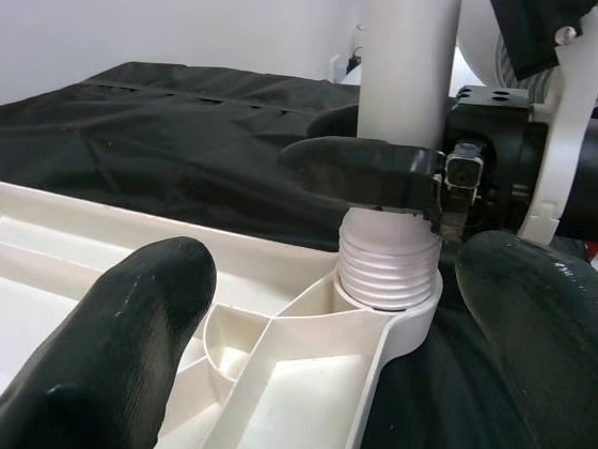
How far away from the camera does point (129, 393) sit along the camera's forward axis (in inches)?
2.38

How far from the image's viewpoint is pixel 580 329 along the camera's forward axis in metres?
0.06

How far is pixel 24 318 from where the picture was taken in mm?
226

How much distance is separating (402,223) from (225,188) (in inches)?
6.79

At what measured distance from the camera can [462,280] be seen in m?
0.10

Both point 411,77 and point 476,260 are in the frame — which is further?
point 411,77

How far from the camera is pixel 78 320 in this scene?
63mm

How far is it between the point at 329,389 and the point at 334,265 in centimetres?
7.1

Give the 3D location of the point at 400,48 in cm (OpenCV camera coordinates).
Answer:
(4.1, -7.1, 17.5)

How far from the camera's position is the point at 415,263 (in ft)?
0.66

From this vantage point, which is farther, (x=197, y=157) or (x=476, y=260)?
(x=197, y=157)

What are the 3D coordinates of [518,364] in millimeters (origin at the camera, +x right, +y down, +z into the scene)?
(39, 25, 77)

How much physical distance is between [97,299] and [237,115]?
39.3 cm

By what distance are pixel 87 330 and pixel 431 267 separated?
0.17m

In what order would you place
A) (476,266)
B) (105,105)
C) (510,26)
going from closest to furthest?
(476,266) < (510,26) < (105,105)

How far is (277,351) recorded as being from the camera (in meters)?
0.20

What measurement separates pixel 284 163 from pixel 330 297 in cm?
7.6

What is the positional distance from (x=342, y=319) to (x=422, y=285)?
0.04 m

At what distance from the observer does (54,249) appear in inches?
10.36

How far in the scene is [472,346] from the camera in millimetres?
212

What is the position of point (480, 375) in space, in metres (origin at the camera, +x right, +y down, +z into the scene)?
(0.084, 0.070, 0.199)

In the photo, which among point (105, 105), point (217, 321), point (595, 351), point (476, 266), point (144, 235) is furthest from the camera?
point (105, 105)

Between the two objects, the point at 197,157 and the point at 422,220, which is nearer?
the point at 422,220
